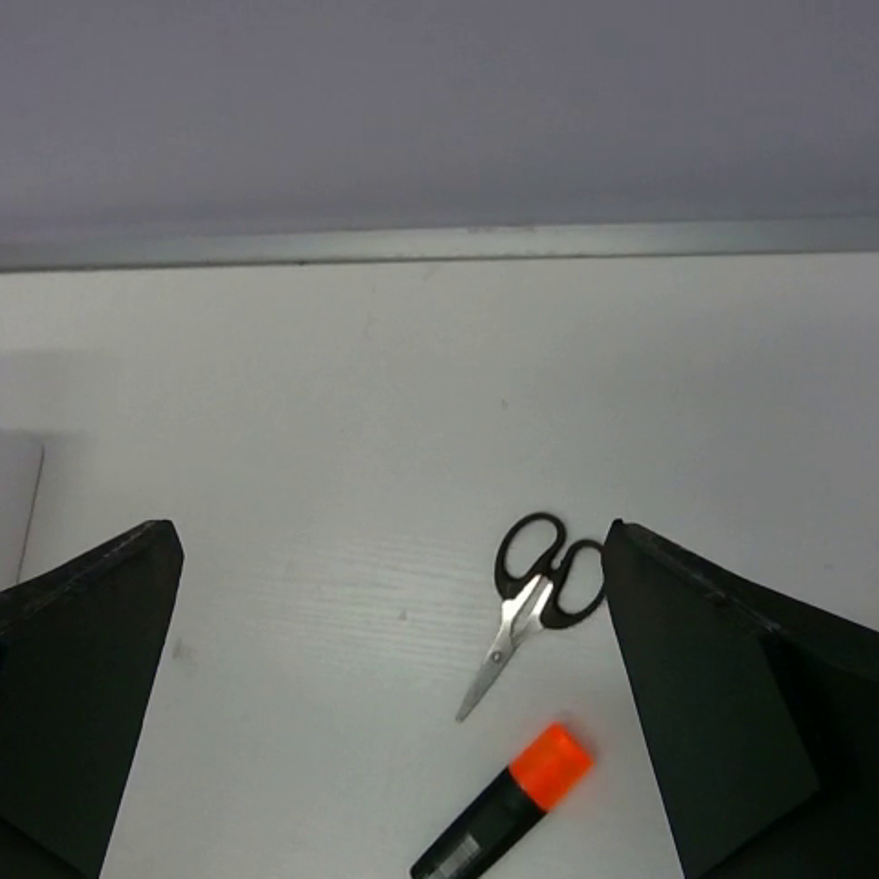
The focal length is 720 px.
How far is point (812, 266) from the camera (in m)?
0.38
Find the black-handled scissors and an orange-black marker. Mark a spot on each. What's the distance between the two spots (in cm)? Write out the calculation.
Black-handled scissors: pixel (531, 608), depth ≈ 37.6 cm
Orange-black marker: pixel (531, 786), depth ≈ 33.9 cm
Difference across the image ≈ 7.6 cm
Depth difference = 37.6 − 33.9 = 3.7 cm
Distance = √(difference across the image² + depth difference²) = √(7.6² + 3.7²) = 8.5 cm
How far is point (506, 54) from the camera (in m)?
0.32
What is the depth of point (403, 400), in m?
0.43
